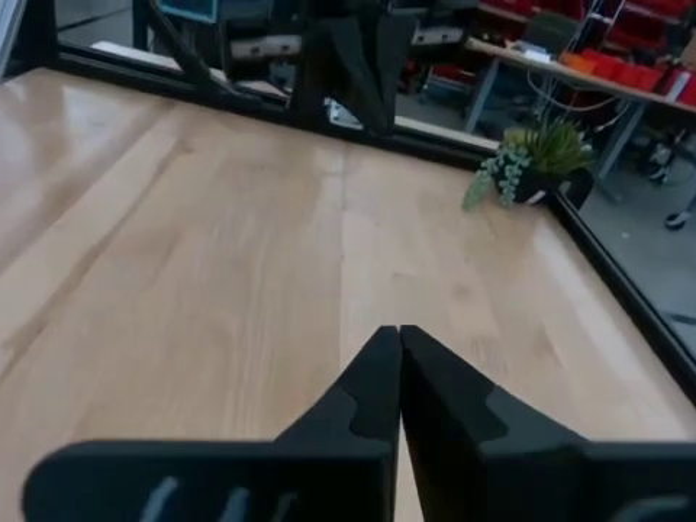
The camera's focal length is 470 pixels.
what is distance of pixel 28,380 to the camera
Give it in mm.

252 millimetres

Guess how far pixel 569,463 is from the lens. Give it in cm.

3.7 centimetres

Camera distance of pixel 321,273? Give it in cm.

39.9 centimetres

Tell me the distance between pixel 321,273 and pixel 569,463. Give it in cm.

36.4 centimetres

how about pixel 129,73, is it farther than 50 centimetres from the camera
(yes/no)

yes

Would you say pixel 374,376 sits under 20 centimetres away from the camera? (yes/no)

yes

